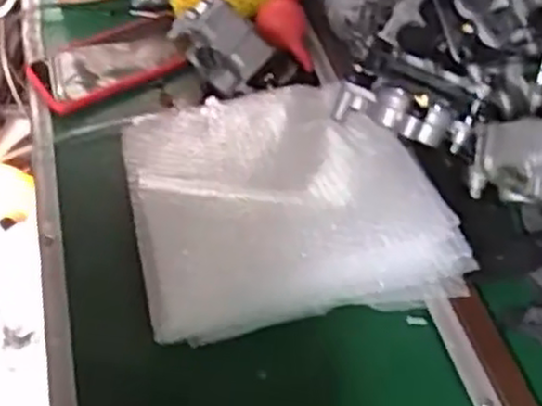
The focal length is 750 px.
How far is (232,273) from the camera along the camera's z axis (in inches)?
19.89

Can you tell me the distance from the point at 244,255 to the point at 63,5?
408 millimetres

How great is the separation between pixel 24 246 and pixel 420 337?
82.4cm

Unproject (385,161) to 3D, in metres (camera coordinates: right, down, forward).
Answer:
(0.084, -0.030, 0.544)

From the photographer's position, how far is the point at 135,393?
20.19 inches

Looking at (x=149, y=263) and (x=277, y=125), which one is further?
(x=277, y=125)

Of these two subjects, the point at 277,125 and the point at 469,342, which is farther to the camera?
the point at 277,125

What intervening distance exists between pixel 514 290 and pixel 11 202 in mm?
914

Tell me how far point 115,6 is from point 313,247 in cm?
41.2

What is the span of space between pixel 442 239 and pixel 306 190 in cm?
10.0

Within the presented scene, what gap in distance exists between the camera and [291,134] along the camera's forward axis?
0.583 m

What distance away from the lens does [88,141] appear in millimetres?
658

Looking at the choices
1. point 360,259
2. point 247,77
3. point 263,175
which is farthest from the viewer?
point 247,77

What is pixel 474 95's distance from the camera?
0.599m

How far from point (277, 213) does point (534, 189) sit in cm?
19.5

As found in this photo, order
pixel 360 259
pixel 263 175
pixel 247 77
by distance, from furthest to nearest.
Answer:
pixel 247 77
pixel 263 175
pixel 360 259

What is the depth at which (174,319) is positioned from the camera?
500 mm

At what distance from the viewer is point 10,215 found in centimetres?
122.2

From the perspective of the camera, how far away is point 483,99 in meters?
0.606

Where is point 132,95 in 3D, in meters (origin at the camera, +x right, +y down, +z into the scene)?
(-0.130, -0.101, 0.704)

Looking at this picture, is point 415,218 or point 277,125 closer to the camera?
point 415,218

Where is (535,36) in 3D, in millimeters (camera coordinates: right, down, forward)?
(215, -135, 603)

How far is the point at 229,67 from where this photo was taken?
65.4cm
